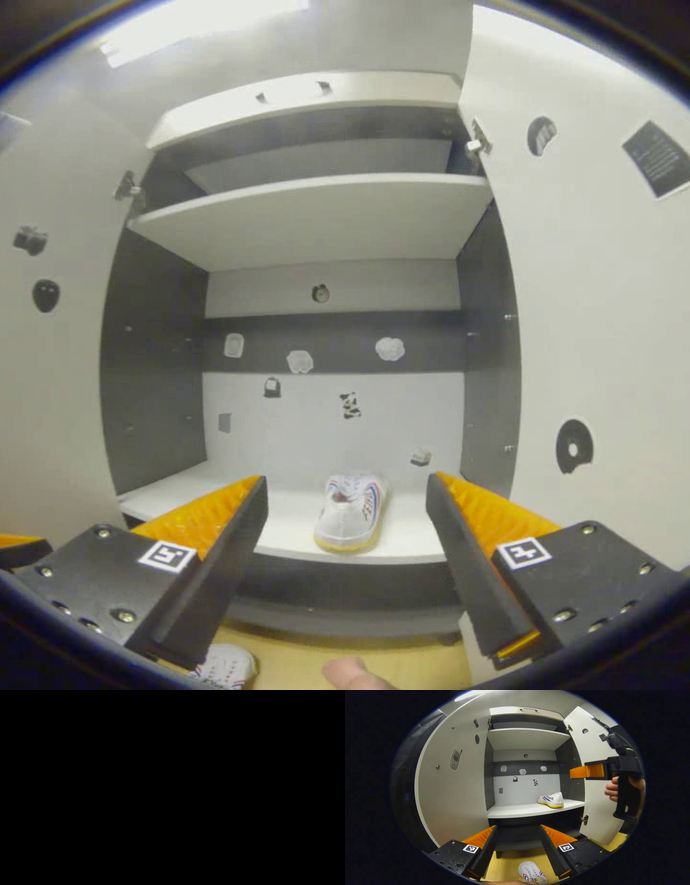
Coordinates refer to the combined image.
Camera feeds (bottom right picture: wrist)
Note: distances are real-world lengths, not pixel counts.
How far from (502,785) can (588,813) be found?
546 millimetres

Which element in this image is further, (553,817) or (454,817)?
(553,817)

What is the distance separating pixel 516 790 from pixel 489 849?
50.7 centimetres

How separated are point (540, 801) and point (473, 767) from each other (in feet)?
1.257

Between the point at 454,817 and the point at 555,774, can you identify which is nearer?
the point at 454,817

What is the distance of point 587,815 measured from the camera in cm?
30.0

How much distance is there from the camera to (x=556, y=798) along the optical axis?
12.76 inches

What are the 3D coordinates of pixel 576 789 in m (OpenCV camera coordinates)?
(0.338, 0.005, 0.408)

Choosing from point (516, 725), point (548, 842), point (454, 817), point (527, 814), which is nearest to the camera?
point (548, 842)

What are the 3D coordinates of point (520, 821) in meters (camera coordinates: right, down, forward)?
(0.018, 0.255, 0.549)

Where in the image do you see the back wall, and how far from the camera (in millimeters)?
(523,787), 586 millimeters

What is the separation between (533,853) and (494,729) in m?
0.947

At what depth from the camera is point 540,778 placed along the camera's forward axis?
0.597 m

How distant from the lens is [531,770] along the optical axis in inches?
23.23

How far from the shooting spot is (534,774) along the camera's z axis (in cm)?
59.2

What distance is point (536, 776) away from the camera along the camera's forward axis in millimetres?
594

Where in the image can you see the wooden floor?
[504, 868]

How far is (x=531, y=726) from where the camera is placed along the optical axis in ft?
1.544

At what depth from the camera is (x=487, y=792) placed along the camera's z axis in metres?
0.402
